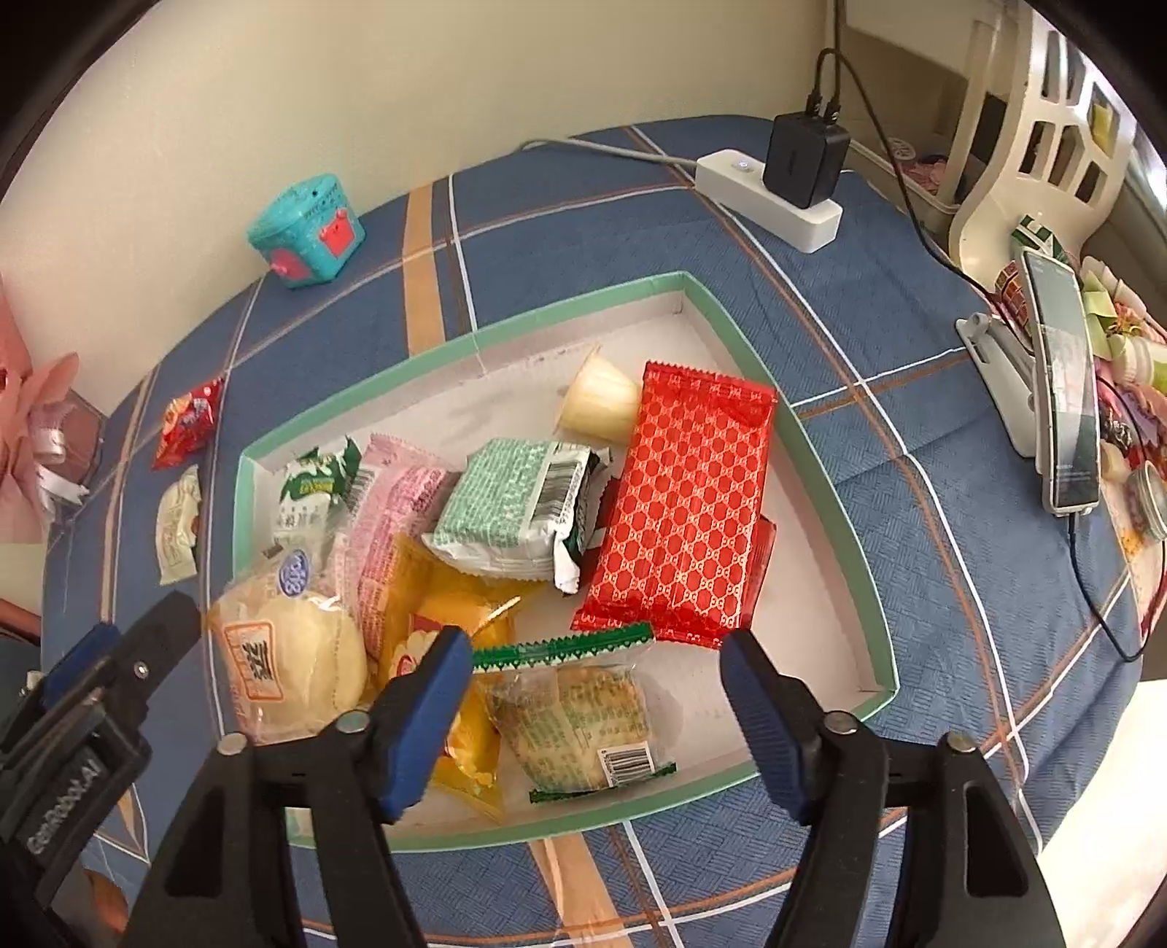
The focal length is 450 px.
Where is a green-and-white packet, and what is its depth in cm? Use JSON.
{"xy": [511, 507], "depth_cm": 16.3}
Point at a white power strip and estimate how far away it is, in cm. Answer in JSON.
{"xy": [766, 194], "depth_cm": 24.2}
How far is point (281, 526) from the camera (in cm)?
19.6
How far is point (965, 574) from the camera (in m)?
0.169
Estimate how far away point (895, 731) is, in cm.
15.0
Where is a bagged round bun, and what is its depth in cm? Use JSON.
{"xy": [292, 657], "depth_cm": 12.5}
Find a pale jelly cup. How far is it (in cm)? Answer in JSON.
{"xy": [595, 398], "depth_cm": 18.7}
